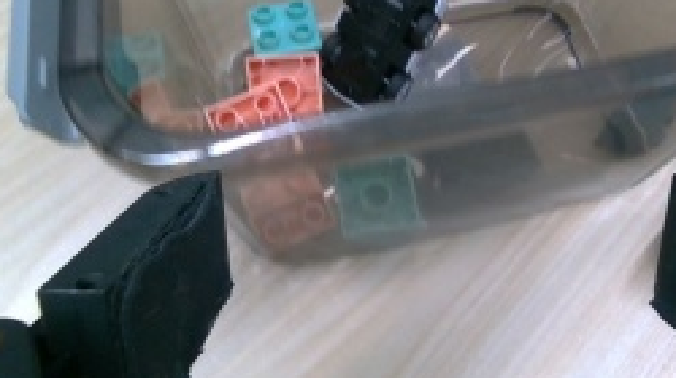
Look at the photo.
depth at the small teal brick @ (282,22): 0.281 m
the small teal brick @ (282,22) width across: 0.033 m
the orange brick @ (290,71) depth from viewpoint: 0.262 m
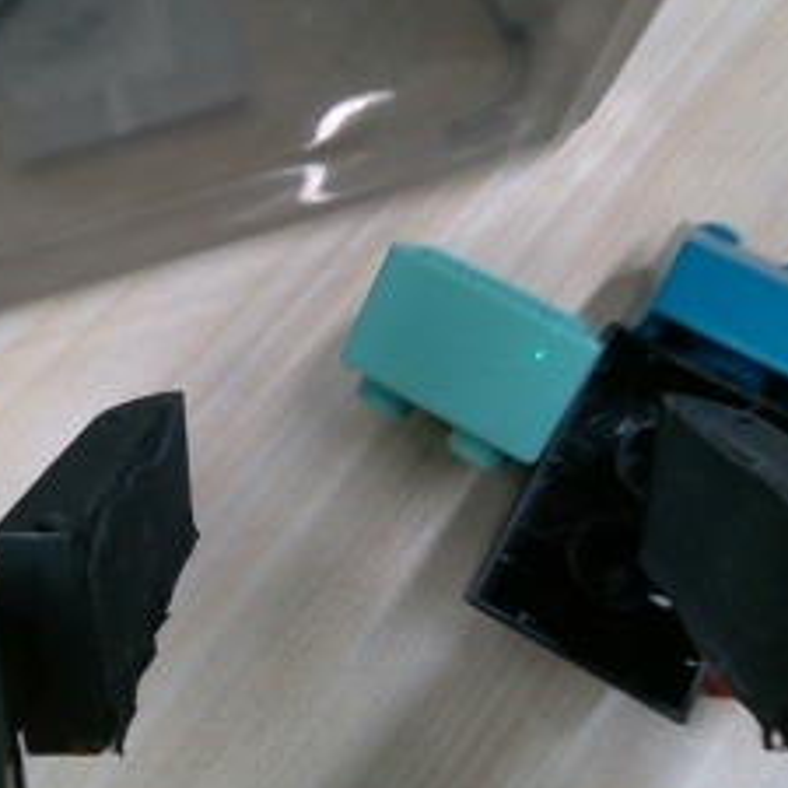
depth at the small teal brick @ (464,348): 0.107 m
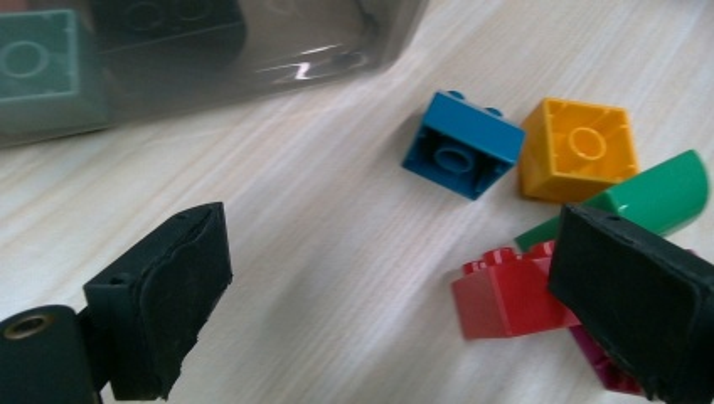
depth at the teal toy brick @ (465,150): 0.121 m
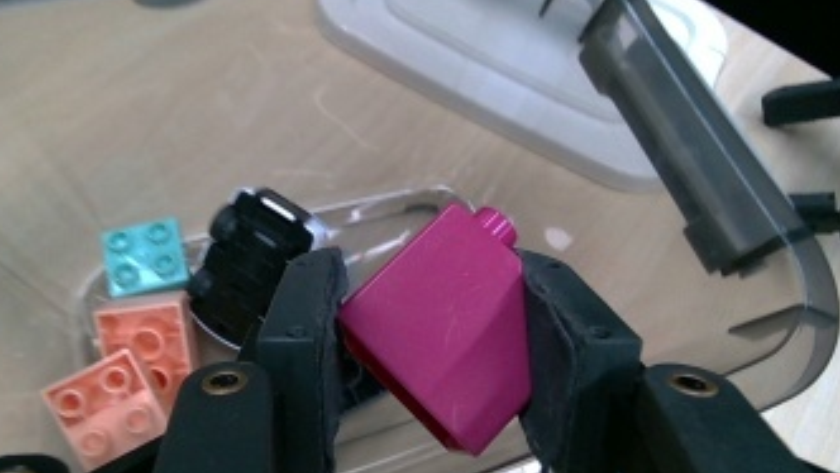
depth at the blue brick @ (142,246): 0.232 m
